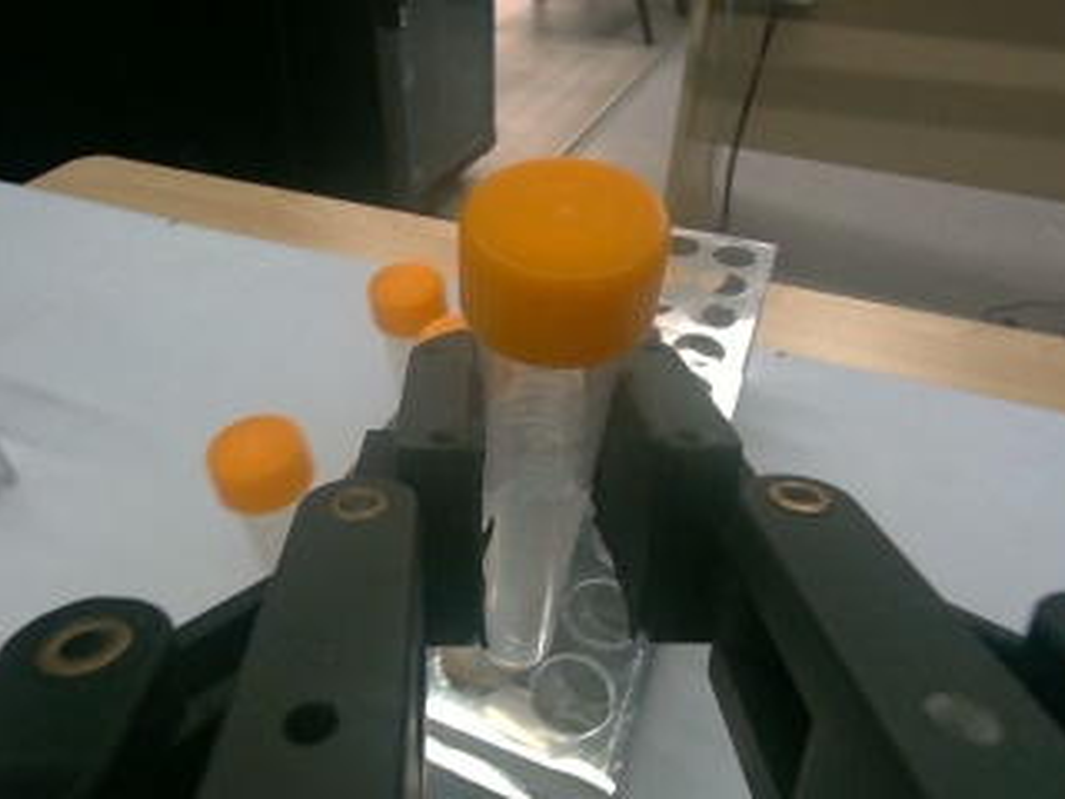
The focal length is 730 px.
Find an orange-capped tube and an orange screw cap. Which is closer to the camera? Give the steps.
Orange-capped tube: at (257, 451), depth: about 15.2 cm
Orange screw cap: at (567, 231), depth: about 6.1 cm
Comparison: 6.1 < 15.2
Closer: orange screw cap
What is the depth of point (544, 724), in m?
0.161
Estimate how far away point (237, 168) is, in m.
1.358
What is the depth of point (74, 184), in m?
0.592
